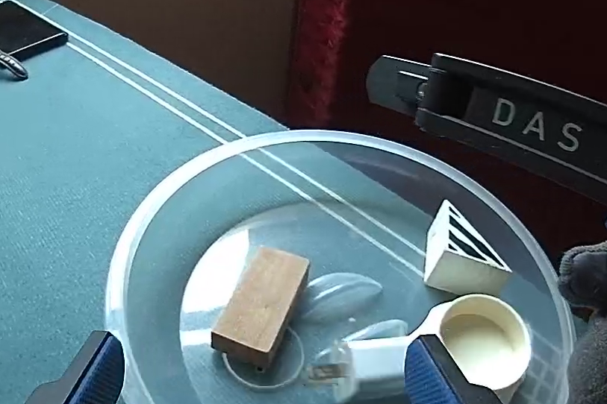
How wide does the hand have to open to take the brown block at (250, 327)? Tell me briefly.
Around 0.028 metres across.
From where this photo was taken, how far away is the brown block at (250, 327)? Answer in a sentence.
The brown block at (250, 327) sits about 0.194 metres away.
